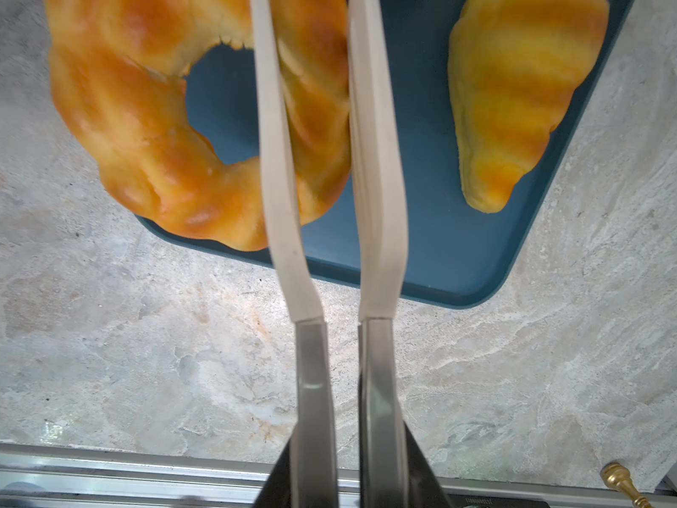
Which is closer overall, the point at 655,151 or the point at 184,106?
the point at 184,106

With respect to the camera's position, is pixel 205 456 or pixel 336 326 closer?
pixel 336 326

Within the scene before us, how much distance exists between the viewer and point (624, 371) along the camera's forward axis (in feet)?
0.897

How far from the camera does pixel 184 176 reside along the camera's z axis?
0.110 metres

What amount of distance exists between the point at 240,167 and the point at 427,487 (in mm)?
117

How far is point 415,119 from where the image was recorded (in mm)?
189

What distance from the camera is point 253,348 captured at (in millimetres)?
228

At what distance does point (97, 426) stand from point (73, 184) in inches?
7.34

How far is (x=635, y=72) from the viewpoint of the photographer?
19.9 cm

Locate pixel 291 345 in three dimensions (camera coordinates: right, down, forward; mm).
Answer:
(-38, 71, 231)

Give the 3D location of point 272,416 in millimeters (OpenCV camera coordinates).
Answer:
(-59, 136, 248)

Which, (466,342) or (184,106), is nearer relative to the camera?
(184,106)

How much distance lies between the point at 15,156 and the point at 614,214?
1.373 feet

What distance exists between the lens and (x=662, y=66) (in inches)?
7.84

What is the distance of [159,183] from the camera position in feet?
0.357

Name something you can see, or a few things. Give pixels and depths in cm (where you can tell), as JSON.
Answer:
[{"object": "braided ring", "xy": [129, 131]}, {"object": "croissant", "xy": [521, 100], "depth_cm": 15.2}]

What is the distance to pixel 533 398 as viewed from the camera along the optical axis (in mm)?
272

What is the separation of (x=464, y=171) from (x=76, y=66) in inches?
7.51
